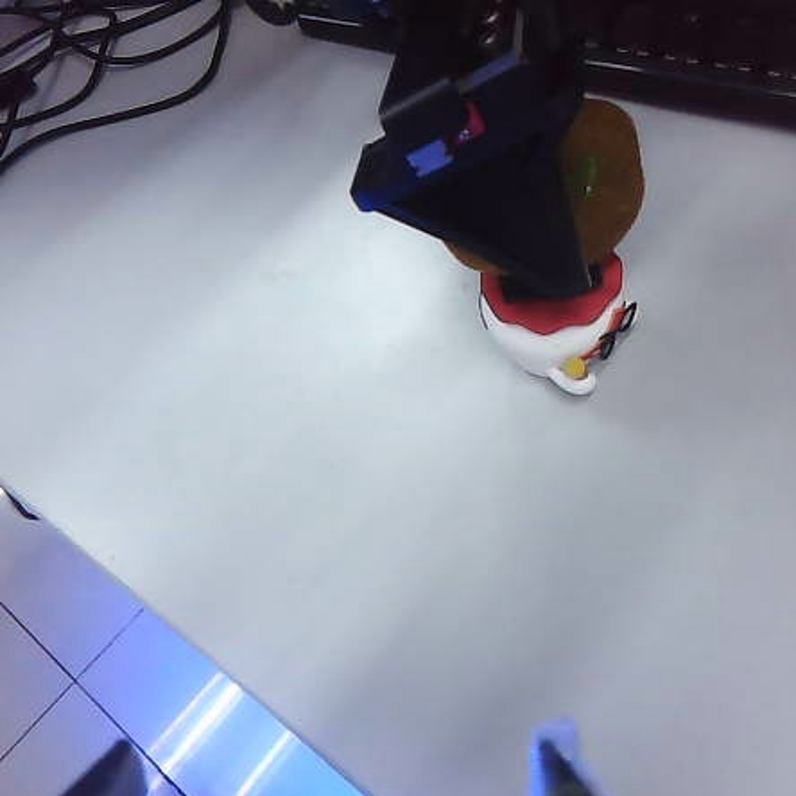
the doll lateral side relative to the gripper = right
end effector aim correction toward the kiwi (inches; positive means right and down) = [2.7, -0.7]
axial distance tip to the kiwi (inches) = 7.7
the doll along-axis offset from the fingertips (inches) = 8.0
